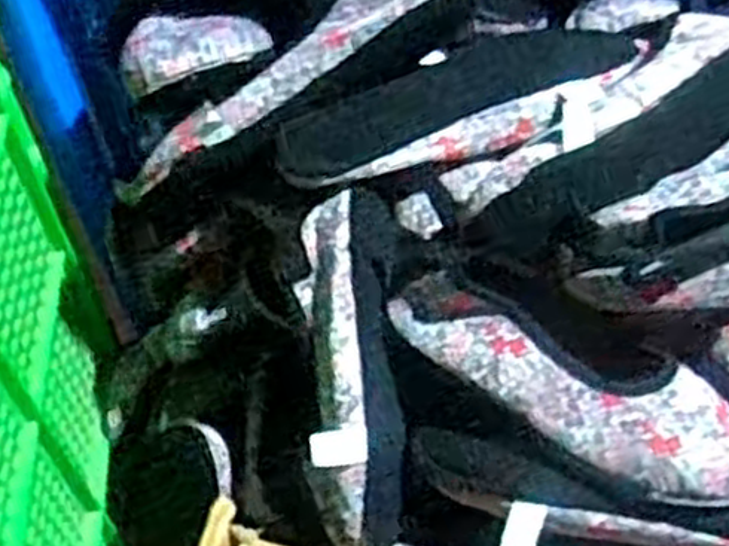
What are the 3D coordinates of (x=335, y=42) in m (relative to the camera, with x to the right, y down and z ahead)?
(-0.018, -0.150, 0.719)

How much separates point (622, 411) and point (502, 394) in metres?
0.076

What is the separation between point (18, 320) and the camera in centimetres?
77.4

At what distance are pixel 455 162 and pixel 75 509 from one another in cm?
39.4

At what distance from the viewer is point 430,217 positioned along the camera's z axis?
2.423ft

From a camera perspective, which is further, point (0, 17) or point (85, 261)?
point (85, 261)

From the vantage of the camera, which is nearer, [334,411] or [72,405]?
[334,411]

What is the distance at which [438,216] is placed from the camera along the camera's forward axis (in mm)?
737

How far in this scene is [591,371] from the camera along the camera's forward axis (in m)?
0.675

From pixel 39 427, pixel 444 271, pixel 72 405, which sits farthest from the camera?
pixel 72 405

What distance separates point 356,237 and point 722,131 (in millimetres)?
271

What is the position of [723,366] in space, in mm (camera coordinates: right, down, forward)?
(227, 59, 666)

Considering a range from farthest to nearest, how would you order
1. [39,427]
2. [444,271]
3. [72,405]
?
[72,405], [39,427], [444,271]

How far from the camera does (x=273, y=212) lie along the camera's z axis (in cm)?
81.1

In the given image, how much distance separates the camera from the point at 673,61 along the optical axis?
2.274ft

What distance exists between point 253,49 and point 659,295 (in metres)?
0.321

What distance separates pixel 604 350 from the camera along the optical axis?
2.198 feet

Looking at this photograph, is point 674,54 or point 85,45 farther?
point 85,45

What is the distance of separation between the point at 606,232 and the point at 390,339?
15.9cm

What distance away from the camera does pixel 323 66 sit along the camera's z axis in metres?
0.713

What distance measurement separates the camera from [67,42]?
33.17 inches

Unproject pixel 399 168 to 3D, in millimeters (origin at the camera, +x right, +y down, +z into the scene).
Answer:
(23, -67, 704)

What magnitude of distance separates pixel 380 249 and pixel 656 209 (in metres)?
0.177
